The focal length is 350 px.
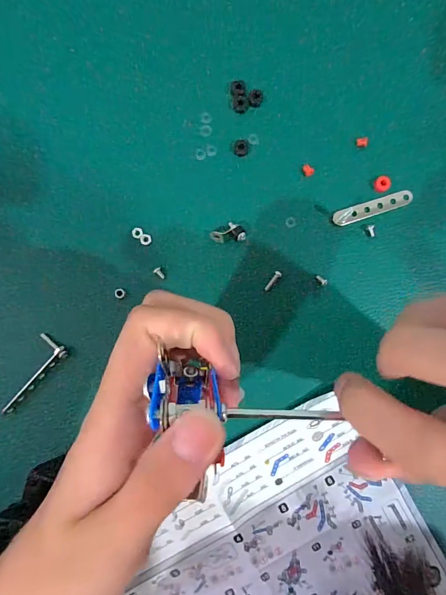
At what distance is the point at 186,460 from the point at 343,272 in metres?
0.180

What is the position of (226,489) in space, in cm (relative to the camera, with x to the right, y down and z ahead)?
(0.3, 13.1, 23.0)

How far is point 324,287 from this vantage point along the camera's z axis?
0.787 feet

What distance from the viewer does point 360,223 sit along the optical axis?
24.4 centimetres

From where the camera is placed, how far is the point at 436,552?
223 mm

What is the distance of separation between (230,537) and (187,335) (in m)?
0.182

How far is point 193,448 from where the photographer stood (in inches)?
3.98

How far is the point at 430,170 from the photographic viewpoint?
248 millimetres

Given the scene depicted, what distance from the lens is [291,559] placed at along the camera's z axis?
0.748ft

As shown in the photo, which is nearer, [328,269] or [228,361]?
[228,361]

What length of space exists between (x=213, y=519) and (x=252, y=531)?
29mm

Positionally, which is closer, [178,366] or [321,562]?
[178,366]

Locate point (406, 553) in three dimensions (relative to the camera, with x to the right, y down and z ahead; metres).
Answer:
(0.126, 0.176, 0.223)

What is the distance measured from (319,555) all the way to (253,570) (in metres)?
0.047

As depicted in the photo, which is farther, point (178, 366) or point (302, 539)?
point (302, 539)

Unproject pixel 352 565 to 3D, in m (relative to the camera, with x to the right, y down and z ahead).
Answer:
(0.090, 0.186, 0.226)

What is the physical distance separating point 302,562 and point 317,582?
0.060 ft

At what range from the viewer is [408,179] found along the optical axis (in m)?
0.249

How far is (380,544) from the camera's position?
0.738 feet

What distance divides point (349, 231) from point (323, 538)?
0.701ft

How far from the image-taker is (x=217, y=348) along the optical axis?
0.123m
